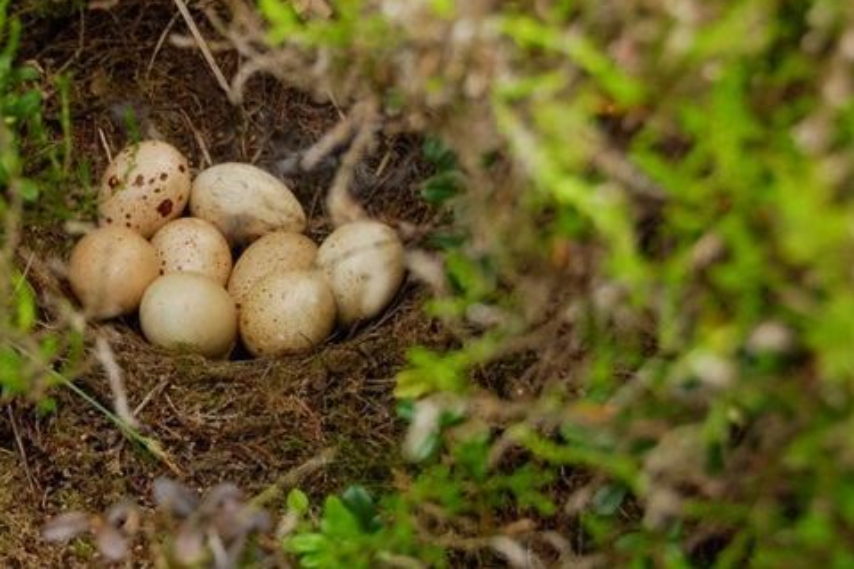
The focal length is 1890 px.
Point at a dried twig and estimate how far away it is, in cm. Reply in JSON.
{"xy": [204, 49], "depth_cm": 80.5}
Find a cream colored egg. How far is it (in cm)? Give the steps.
Location: (245, 202)
Edges: (193, 186), (303, 220)
Apparent size = √((303 − 193)² + (220 − 186)²) = 115 px
True size ≈ 4.8 cm
Depth = focal length × true size ÷ apparent size = 1890 × 4.8 ÷ 115 = 78.9 cm
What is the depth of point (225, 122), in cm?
83.2
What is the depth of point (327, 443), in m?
0.709
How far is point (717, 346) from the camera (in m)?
0.493
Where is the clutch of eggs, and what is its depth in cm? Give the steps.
Location: (207, 266)
Edges: (82, 238), (396, 291)
Apparent size = √((396 − 82)² + (291 − 238)²) = 318 px
True size ≈ 12.8 cm
Depth = focal length × true size ÷ apparent size = 1890 × 12.8 ÷ 318 = 76.1 cm
